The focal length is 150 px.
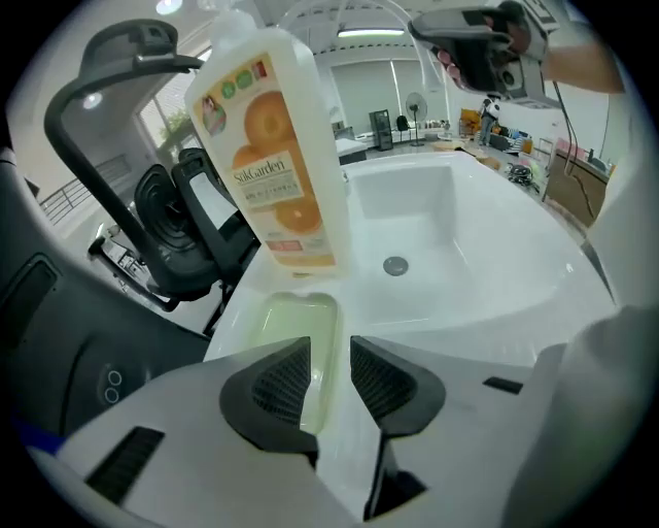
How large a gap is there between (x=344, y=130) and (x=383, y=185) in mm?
4214

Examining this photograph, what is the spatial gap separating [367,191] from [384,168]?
8.2cm

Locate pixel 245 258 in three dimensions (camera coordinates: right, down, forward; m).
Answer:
(-0.300, -0.018, 0.518)

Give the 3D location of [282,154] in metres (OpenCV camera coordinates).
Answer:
(-0.035, -0.083, 0.101)

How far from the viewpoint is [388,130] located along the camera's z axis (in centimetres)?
324.9

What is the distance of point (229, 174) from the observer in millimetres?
113

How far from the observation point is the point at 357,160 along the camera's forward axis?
818 millimetres

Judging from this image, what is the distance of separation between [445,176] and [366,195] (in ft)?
0.717

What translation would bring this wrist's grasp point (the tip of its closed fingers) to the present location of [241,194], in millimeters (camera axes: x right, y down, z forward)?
(-90, -117, 17)

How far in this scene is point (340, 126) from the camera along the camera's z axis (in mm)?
3418

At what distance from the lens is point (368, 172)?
1.249ft

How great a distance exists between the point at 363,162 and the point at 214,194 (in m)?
0.457

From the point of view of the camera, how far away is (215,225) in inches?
15.55

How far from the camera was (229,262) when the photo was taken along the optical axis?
41.7 cm

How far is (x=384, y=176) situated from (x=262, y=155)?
0.362 meters

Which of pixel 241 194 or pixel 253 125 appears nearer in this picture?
pixel 253 125

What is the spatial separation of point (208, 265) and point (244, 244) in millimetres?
148

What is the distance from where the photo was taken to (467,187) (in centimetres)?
26.8

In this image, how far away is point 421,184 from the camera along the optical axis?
348mm

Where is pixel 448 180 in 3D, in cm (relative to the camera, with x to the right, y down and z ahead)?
(30.5, -21.1, 31.6)

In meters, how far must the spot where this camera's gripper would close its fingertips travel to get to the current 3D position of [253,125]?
0.163
